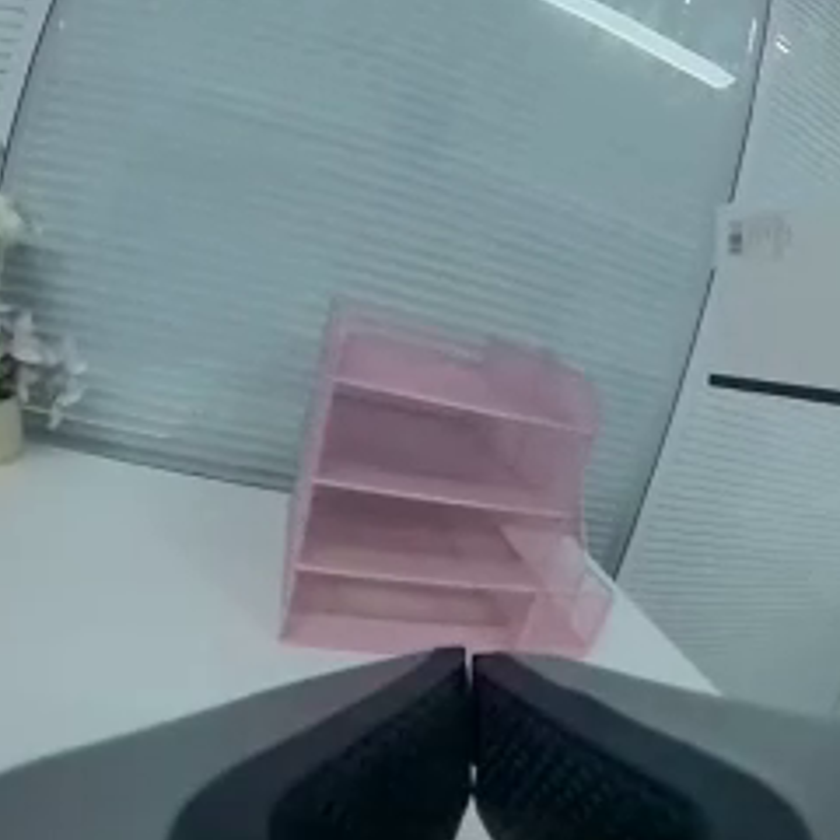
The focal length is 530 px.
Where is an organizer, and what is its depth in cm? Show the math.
Pixel: (439, 495)
Opposite edges: (303, 476), (581, 506)
Size in pixels = sqrt((581 - 303)^2 + (506 - 476)^2) = 280 px
Actual size: about 25.3 cm
Distance = focal length * actual size / size in pixels = 530 * 25.3 / 280 = 47.9 cm
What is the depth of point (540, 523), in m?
0.512
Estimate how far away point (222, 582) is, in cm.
49.2
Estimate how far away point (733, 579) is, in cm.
106.5
